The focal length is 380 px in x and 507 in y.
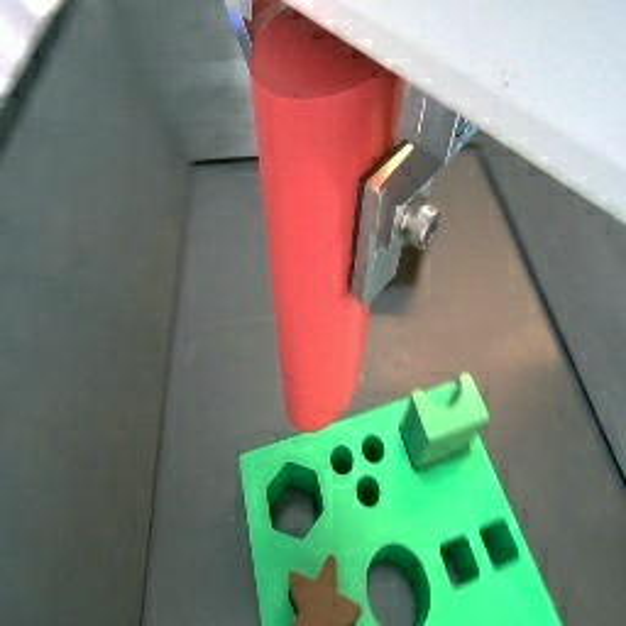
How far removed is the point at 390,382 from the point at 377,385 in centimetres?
1.5

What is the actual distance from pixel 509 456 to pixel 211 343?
35.9cm

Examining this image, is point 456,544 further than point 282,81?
Yes

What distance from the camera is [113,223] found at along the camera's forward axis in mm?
464

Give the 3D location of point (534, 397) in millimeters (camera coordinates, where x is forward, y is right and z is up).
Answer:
(450, 271, -73)

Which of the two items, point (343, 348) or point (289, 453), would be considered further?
point (289, 453)

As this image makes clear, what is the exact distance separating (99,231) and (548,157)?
1.558ft

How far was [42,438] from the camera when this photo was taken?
32.6 cm

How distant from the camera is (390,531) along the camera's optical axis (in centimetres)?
33.3

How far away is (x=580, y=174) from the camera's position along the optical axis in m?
0.065

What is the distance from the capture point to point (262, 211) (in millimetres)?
591

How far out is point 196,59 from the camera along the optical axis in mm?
613

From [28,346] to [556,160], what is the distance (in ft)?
1.329

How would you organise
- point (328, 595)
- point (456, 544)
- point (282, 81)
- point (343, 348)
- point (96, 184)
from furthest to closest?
point (96, 184), point (456, 544), point (328, 595), point (343, 348), point (282, 81)

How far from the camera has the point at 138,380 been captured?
41.8cm

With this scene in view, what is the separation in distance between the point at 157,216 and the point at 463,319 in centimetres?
42.6

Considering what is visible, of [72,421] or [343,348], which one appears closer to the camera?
[343,348]

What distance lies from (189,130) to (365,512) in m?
0.520

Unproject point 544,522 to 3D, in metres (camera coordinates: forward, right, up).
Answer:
(0.385, 0.242, -0.157)

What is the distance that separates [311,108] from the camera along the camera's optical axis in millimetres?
100

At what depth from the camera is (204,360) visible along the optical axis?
0.469 metres

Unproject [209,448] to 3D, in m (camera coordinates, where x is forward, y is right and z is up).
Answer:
(0.419, -0.106, -0.109)

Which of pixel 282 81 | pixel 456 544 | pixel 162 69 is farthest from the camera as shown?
pixel 162 69
